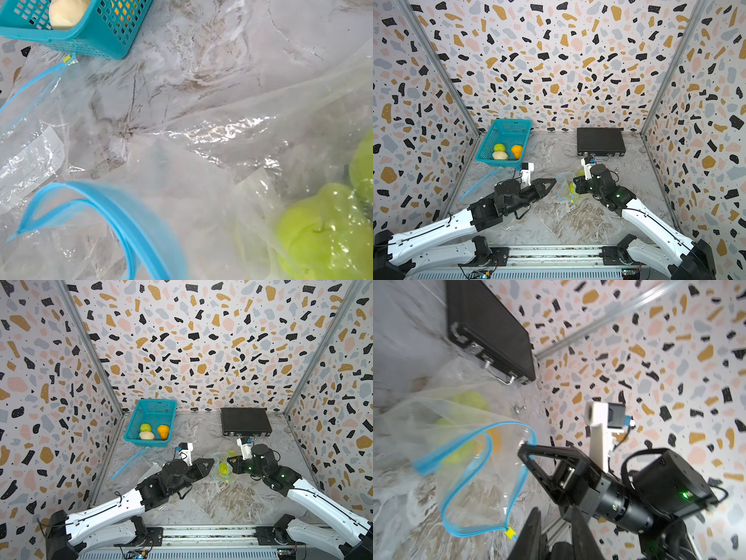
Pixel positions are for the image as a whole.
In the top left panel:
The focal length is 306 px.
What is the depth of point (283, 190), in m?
0.287
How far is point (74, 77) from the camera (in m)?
0.529
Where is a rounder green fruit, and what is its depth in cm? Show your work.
Pixel: (330, 245)
Opposite edges: (289, 275), (372, 224)
Apparent size = √((372 − 289)² + (275 − 224)²) = 97 px
Actual size ≈ 6.9 cm
Depth = focal length × actual size / apparent size = 306 × 6.9 / 97 = 21.8 cm
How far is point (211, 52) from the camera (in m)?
0.392
